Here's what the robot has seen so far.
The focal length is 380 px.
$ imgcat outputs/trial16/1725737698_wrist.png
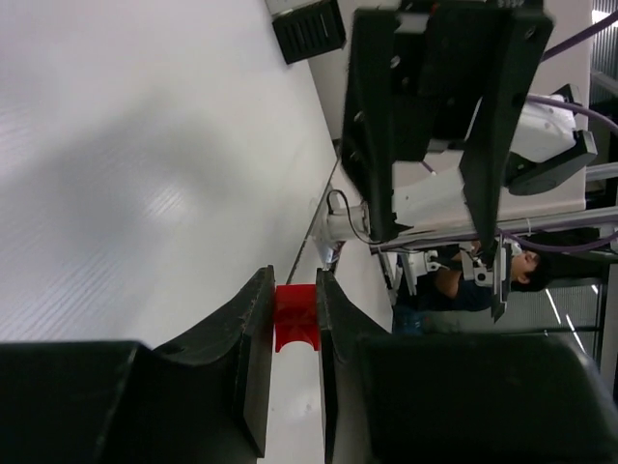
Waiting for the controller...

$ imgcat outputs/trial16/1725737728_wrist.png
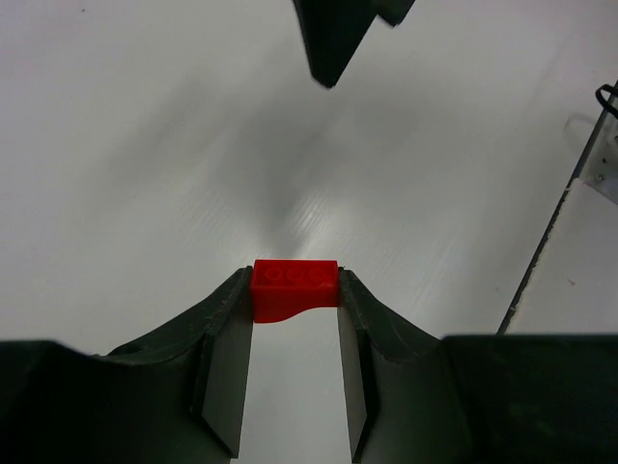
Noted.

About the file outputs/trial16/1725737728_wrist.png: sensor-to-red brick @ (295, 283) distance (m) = 0.13
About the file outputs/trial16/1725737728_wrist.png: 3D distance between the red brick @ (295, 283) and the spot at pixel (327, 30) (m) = 0.14
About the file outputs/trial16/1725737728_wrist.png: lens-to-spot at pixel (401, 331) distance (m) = 0.09
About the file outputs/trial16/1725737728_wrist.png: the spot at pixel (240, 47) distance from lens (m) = 0.41
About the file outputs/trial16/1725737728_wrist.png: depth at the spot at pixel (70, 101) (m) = 0.36
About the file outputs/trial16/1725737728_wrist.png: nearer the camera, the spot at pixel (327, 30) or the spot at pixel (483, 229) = spot at pixel (327, 30)
